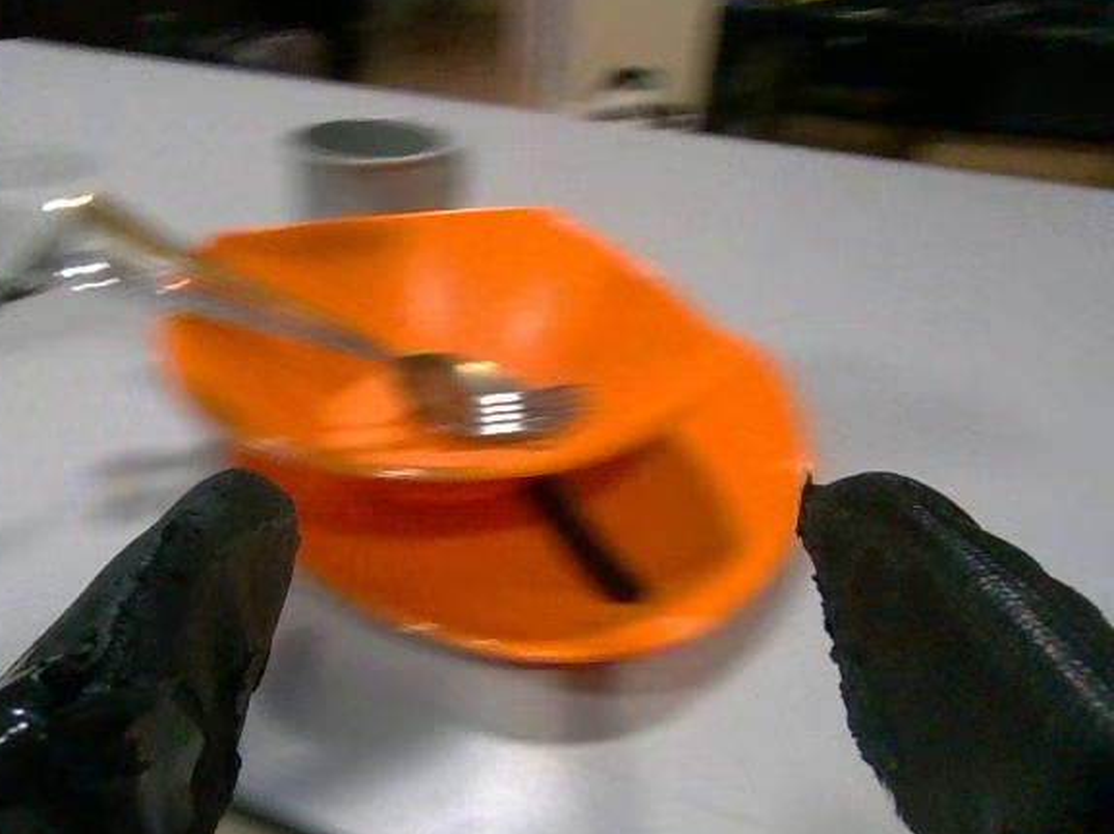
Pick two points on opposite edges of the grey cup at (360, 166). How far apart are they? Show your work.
Real span ≈ 7.9 cm
Opposite edges: (292, 171), (464, 160)
Span in the image = √((464 - 292)² + (171 - 160)²) = 172 px
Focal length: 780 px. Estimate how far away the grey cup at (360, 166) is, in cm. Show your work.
Depth = focal length · real span / span in the image = 780 · 7.9 / 172 = 35.8 cm
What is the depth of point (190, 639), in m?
0.07
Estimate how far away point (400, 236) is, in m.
0.32
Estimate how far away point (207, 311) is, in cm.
26.6
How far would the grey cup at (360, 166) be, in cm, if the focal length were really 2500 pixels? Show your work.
Depth = focal length · real span / span in the image = 2500 · 7.9 / 172 = 114.8 cm
